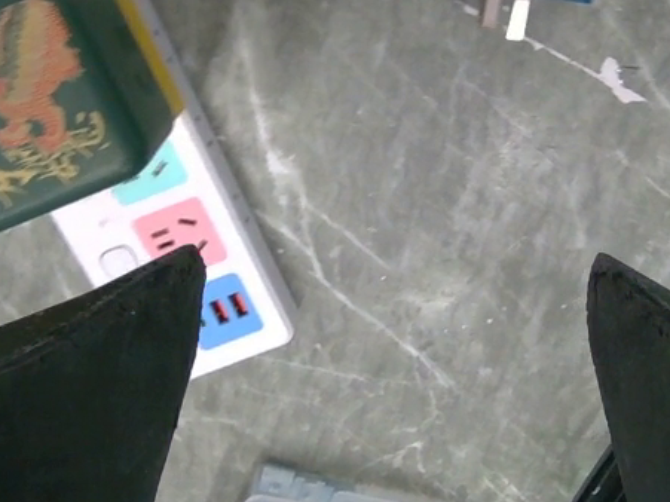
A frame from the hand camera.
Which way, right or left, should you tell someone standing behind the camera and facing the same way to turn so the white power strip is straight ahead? Left
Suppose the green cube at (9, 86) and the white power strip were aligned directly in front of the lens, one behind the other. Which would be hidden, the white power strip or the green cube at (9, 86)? The white power strip
